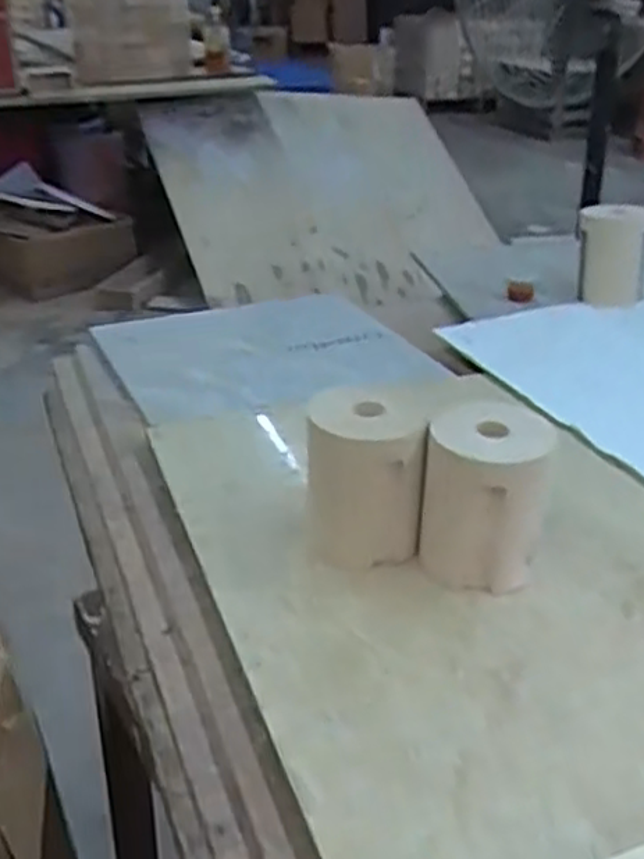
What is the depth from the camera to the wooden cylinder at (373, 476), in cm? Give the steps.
Opposite edges: (365, 386), (369, 567)
Real size across the line of sight: about 12.0 cm
Apparent size = sqrt((369 - 365)^2 + (567 - 386)^2) = 181 px
Focal length: about 870 px
Depth = focal length * real size / apparent size = 870 * 12.0 / 181 = 57.7 cm
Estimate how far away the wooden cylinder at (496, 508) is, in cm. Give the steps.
Opposite edges: (493, 400), (493, 593)
Real size across the line of sight: about 12.4 cm
Apparent size = 593 - 400 = 193 px
Depth = focal length * real size / apparent size = 870 * 12.4 / 193 = 55.9 cm
